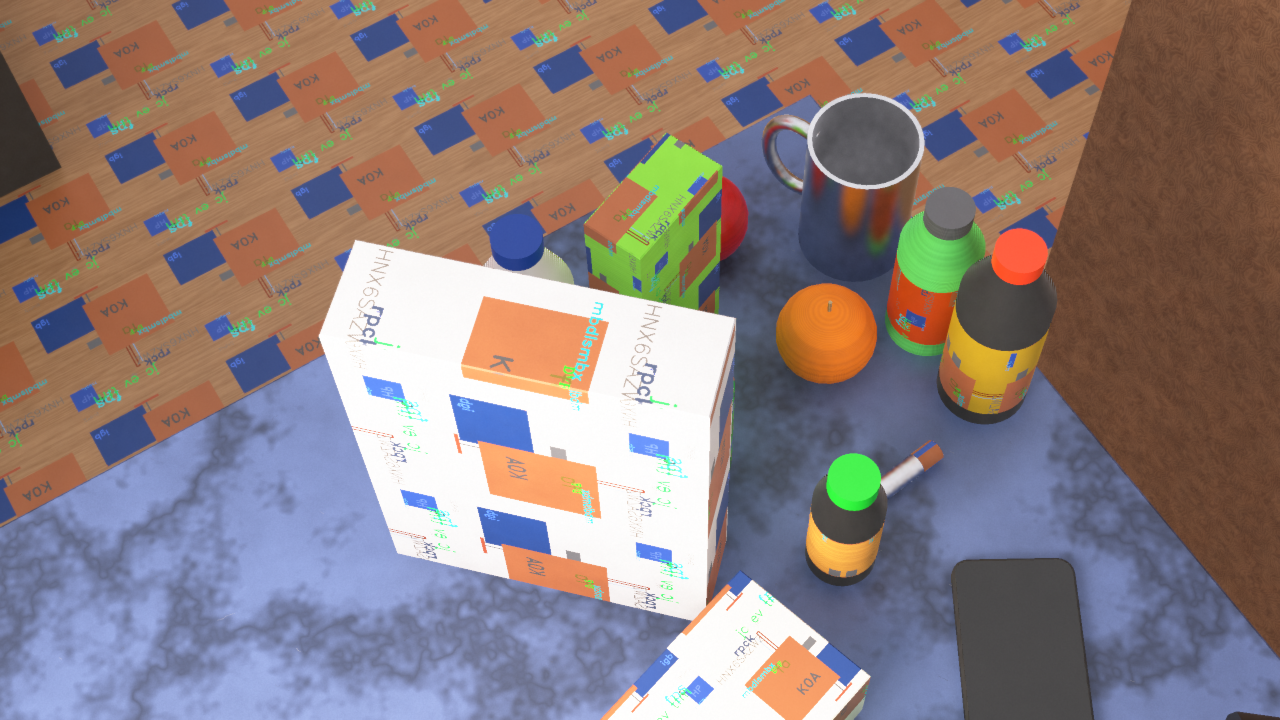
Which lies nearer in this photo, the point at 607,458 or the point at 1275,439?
the point at 607,458

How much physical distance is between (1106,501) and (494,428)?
42.5cm

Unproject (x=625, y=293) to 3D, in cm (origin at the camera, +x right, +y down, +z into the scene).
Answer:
(-0.9, -3.9, 109.8)

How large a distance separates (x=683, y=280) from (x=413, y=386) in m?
0.25

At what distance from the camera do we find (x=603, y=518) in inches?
40.34

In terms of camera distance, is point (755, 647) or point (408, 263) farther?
point (755, 647)

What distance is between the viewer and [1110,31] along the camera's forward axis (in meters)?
2.50

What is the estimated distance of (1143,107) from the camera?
1.58m

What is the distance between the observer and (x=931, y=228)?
1109 mm

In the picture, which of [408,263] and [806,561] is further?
[806,561]

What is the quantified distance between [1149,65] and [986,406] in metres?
0.50

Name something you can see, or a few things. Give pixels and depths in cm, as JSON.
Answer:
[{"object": "battery", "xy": [911, 468], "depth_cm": 116.1}, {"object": "bottle", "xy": [846, 521], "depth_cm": 106.4}]

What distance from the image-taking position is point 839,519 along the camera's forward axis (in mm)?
1065

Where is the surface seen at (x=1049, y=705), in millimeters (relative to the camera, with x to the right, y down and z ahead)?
(241, 203, 1092)

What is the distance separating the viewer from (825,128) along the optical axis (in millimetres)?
1193

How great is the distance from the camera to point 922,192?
2379 millimetres

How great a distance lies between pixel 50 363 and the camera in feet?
7.51

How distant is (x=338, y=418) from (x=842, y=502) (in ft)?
1.14
